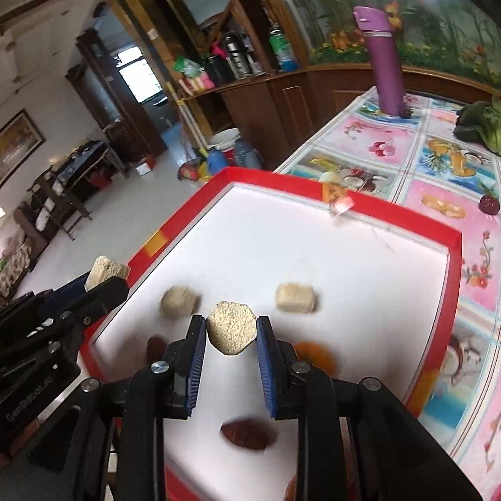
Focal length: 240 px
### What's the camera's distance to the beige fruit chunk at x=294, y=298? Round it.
about 0.14 m

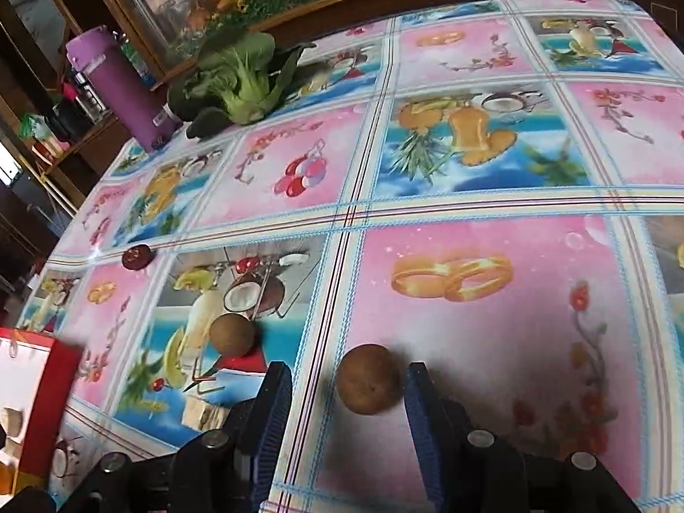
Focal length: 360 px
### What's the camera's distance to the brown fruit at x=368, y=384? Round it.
about 0.12 m

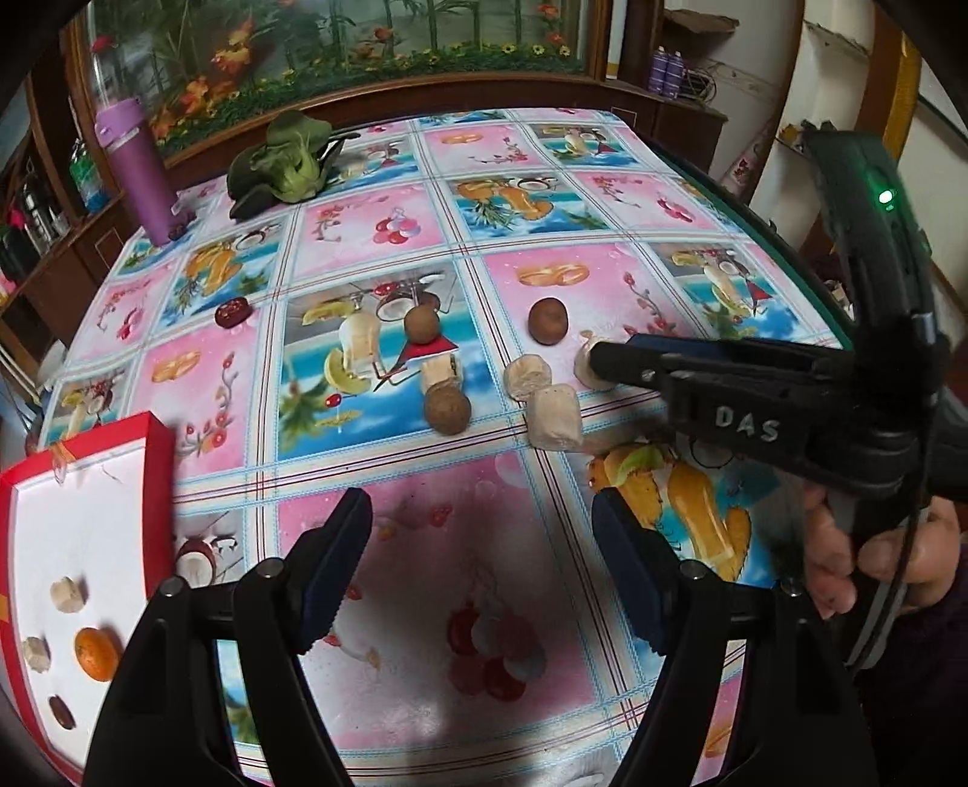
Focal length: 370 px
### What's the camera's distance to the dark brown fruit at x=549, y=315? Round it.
about 0.20 m

